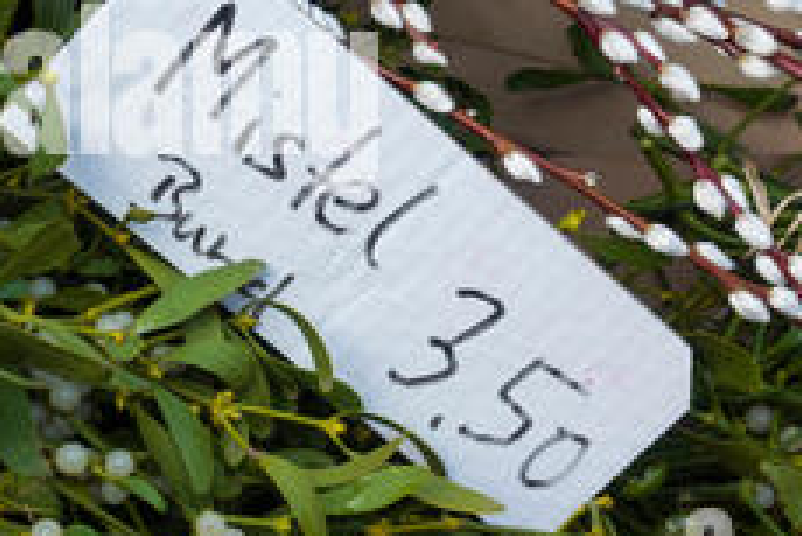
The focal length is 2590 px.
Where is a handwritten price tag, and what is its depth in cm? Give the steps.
Pixel: (355, 229)
Edge pixels: (89, 19), (635, 453)
Apparent size = sqrt((635 - 89)^2 + (453 - 19)^2) = 697 px
Physical size: about 18.0 cm
Depth = focal length * physical size / apparent size = 2590 * 18.0 / 697 = 66.9 cm
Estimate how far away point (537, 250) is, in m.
0.665
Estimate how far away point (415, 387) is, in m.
0.675
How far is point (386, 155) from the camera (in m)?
0.665
